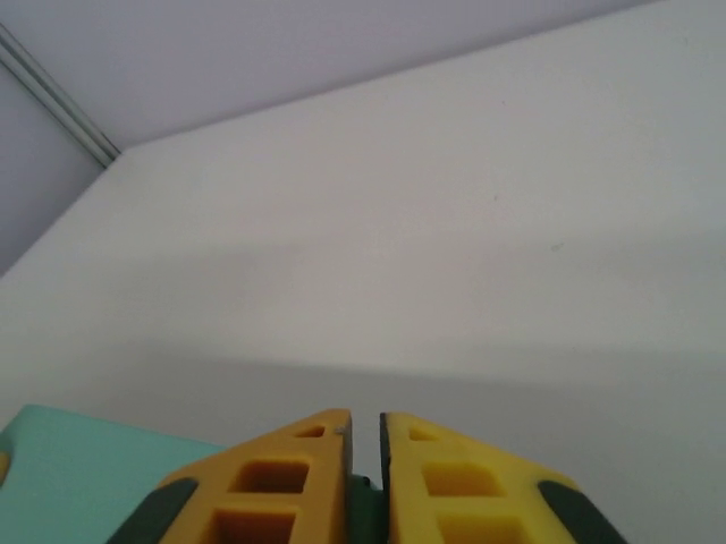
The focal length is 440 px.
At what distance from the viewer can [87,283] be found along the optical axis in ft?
1.422

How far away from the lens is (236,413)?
9.67 inches

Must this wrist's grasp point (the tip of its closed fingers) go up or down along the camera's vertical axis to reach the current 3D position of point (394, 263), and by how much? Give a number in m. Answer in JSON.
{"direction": "up", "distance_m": 0.041}

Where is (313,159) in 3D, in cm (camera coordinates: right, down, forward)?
(-4.9, -10.6, 41.9)

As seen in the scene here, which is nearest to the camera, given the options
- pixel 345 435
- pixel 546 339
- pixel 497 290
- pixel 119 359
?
pixel 345 435

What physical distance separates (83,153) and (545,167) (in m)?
0.693

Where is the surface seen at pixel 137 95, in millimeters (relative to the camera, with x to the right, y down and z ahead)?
(-316, -244, 610)

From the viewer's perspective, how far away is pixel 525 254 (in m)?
0.240

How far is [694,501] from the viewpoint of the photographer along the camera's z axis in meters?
0.143

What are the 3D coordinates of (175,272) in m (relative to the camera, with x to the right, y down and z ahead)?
(-0.163, 0.001, 0.379)

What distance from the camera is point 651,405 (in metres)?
0.167

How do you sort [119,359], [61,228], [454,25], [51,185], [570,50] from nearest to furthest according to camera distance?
[119,359] → [570,50] → [454,25] → [61,228] → [51,185]

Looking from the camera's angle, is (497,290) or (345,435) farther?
(497,290)

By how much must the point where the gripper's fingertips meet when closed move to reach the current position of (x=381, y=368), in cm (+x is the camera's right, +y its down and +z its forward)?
(0.7, 1.4, 13.4)

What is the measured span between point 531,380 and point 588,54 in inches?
11.52

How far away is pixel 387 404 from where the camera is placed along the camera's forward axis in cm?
21.2

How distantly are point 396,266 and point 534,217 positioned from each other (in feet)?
0.282

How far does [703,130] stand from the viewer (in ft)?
0.817

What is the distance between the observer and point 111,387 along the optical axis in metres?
0.307

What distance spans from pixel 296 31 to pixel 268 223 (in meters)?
0.251

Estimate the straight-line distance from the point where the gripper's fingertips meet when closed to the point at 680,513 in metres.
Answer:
0.120

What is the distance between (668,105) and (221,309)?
0.323m

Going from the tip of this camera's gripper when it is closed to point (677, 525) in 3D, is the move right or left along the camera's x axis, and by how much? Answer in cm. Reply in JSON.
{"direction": "right", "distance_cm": 9.9}

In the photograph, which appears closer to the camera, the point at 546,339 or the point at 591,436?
the point at 591,436

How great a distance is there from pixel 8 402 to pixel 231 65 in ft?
1.380

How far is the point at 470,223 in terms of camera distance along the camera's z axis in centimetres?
27.4

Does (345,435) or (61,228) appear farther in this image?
(61,228)
